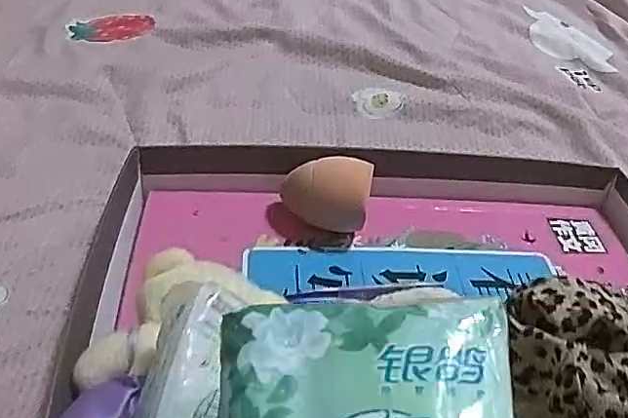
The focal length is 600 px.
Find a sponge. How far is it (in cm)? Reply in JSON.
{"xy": [327, 192], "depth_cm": 30.0}
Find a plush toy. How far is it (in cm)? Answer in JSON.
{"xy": [121, 393], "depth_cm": 19.1}
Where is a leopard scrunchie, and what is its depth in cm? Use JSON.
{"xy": [622, 411], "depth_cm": 17.8}
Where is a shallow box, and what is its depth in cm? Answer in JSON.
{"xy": [116, 226], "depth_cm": 27.5}
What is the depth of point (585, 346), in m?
0.200
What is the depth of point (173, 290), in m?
0.199
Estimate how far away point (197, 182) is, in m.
0.327
